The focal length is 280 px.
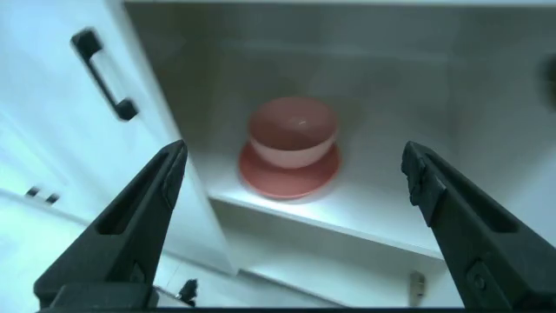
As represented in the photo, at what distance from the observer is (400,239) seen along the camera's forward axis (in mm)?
372

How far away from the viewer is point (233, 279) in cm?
76.1

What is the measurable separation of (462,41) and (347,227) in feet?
1.490

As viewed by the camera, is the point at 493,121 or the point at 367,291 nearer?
the point at 493,121

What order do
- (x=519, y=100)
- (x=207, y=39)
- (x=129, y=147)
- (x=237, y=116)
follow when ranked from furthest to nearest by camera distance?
(x=207, y=39), (x=237, y=116), (x=129, y=147), (x=519, y=100)

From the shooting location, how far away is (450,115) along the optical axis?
1.659 ft

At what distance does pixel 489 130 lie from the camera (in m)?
0.350

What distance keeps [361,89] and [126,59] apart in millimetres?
448

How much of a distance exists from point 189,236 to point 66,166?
278mm

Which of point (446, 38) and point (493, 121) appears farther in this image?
point (446, 38)

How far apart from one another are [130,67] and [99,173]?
11.89 inches

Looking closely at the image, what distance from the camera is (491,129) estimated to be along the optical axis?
13.61 inches

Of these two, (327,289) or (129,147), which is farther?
(327,289)

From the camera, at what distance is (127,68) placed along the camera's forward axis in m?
0.293

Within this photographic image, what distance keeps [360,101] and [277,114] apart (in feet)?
0.602

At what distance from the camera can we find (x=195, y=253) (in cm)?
64.4

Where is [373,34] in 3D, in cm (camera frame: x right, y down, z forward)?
(23.0, -29.3, 66.3)

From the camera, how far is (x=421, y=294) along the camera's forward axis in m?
0.484

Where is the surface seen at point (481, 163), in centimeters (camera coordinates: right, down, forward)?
(26.4, 0.6, 35.8)

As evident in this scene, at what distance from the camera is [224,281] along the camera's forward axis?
0.760 meters

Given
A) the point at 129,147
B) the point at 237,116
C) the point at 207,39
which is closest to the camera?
the point at 129,147

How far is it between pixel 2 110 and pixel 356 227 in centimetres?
60.6

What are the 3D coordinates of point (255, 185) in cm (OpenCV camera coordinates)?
(-3.2, 4.4, 44.3)
